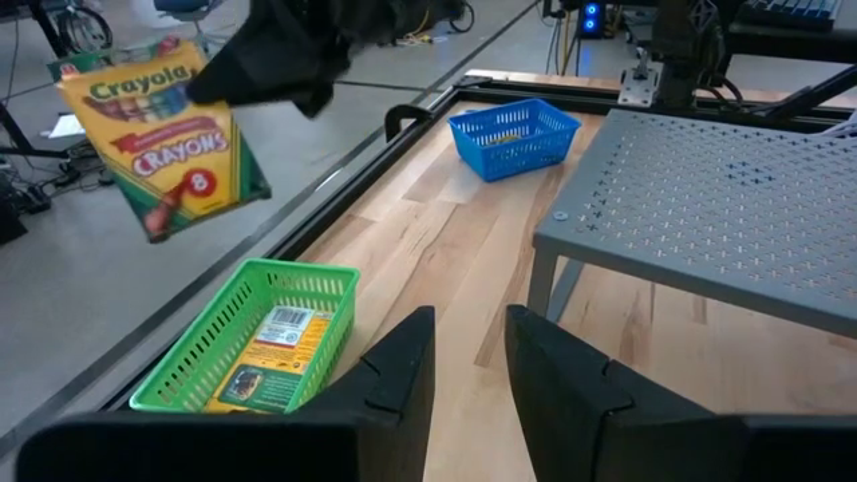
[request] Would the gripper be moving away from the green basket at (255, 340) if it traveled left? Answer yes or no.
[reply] no
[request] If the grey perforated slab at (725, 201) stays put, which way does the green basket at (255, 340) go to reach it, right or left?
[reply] right
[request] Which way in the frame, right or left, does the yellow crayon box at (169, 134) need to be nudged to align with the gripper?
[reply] right
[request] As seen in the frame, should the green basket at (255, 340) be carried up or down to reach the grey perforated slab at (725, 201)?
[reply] up
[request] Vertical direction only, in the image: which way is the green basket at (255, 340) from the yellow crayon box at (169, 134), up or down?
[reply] down
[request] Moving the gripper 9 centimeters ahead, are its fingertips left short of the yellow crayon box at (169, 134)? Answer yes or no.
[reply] yes
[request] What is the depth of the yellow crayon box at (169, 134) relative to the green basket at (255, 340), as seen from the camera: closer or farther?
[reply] closer
